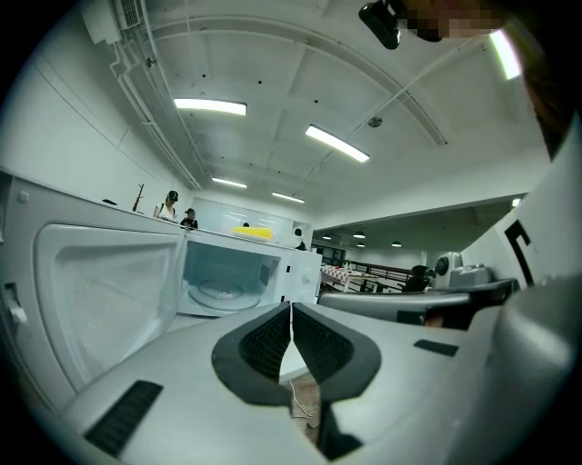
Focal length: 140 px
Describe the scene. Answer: A gripper with dark, ridged fingers points toward an open white microwave in a large room with white walls. Long bright lights hang from the ceiling, and a few people are visible in the background. A yellow object sits above the microwave's opening.
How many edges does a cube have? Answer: A cube has twelve edges.
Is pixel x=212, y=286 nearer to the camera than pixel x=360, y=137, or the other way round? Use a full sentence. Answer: Comparing pixel x=360, y=137 with pixel x=212, y=286, the nearer to the camera is pixel x=212, y=286.
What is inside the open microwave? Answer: A round turntable plate
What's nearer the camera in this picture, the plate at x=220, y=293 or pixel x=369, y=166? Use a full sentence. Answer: Of the plate at x=220, y=293 and pixel x=369, y=166, the one in front from the camera's view is the plate at x=220, y=293.
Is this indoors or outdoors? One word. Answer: Indoors
